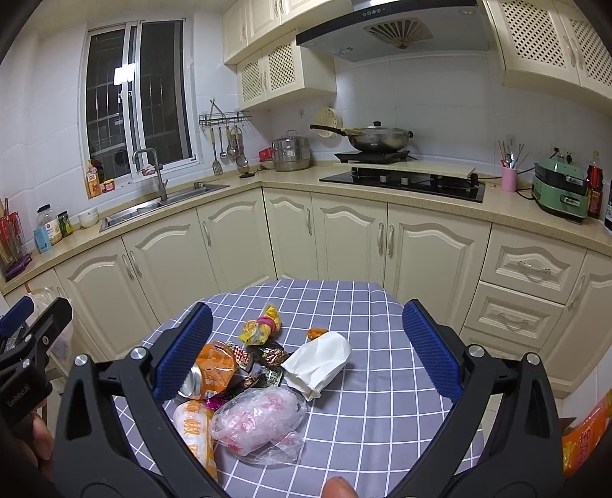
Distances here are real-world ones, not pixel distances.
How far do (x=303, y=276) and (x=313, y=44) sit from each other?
1322 mm

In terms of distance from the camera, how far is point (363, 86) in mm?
1248

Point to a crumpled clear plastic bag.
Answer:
(260, 421)

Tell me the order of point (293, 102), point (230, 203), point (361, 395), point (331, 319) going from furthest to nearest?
1. point (293, 102)
2. point (230, 203)
3. point (331, 319)
4. point (361, 395)

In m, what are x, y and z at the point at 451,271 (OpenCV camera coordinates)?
(0.530, 0.126, 0.748)

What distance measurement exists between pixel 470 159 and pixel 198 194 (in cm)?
149.9

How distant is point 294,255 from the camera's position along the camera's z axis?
1.400 metres

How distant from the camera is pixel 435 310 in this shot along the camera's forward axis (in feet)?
2.785

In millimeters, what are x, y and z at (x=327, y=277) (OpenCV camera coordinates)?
(105, 220, 1262)

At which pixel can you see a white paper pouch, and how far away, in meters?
(321, 362), 0.269 meters

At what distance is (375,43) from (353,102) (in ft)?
1.567

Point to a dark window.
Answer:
(134, 96)

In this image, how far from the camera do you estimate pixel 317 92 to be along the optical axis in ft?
4.540

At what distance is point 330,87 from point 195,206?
1132 millimetres

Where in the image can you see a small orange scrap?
[318,332]

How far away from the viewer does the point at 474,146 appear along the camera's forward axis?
0.941 metres

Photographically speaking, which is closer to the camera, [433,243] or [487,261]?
[487,261]

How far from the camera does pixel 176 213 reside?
3.465 feet

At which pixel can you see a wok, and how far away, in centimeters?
(379, 140), 101.8 centimeters

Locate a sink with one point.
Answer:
(161, 205)

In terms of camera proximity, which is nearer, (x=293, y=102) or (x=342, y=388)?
(x=342, y=388)

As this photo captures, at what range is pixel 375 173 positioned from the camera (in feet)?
3.340

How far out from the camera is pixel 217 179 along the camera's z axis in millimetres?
1718
